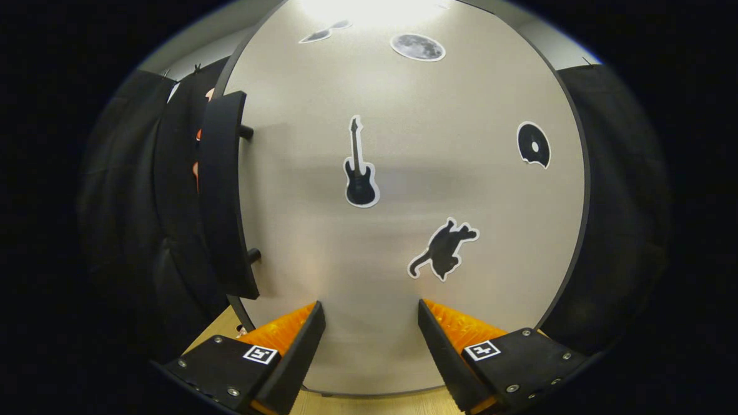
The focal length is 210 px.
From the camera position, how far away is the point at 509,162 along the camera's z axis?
120mm

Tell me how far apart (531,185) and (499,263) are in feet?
0.255

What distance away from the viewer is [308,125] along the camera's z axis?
0.374 ft

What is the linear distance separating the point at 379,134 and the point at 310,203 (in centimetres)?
6.6

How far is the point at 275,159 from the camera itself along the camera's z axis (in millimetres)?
117

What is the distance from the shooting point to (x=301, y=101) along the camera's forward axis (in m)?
0.111

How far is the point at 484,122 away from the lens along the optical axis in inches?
4.55

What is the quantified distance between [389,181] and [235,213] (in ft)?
0.308

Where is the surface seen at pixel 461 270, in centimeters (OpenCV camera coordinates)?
(6.9, 5.3, 13.1)

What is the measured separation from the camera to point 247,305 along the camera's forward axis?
13.4 cm

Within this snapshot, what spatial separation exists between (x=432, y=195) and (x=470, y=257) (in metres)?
0.062

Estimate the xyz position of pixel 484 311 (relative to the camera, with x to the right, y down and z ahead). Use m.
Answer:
(0.108, 0.109, 0.138)

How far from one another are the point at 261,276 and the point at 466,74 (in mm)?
243

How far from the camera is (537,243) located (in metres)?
0.130

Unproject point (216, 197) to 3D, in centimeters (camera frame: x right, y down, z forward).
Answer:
(-8.9, -0.7, 9.0)

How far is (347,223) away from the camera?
0.124 metres

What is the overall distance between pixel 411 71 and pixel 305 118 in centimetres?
8.5

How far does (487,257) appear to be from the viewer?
130 mm
